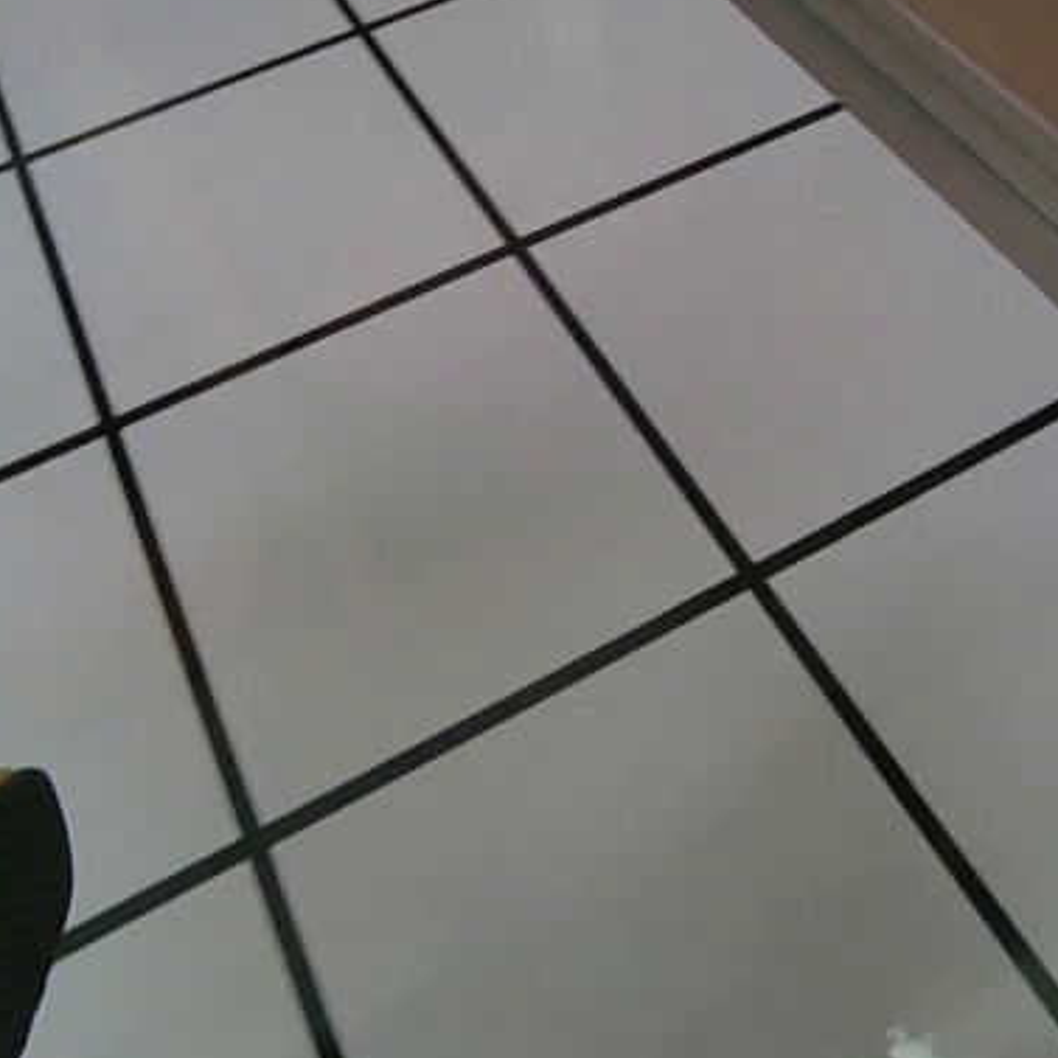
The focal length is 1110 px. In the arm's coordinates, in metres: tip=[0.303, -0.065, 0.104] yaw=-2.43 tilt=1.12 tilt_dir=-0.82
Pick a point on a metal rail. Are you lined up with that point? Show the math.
Metal rail: pixel (992, 181)
Spot straight below the gripper: (646, 1021)
Gap right in the image ≈ 0.093 m
Gap up in the image ≈ 0.178 m
Image right, in the arm's axes = (cos(yaw), sin(yaw)) = (cos(-2.43), sin(-2.43)) = (-0.757, -0.653)
Image up, in the arm's axes = (-sin(yaw), cos(yaw)) = (0.653, -0.757)
Move = gap right × image right + gap up × image up = 0.093 × (-0.757, -0.653) + 0.178 × (0.653, -0.757) = (0.046, -0.195) m
Goal = tip + move = (0.303, -0.065) + (0.046, -0.195) = (0.349, -0.260) m
Length of the move = √(0.046² + (-0.195)²) = 0.200 m
Lined up (within 0.02 m)? 0.200 ≥ 0.02, so no
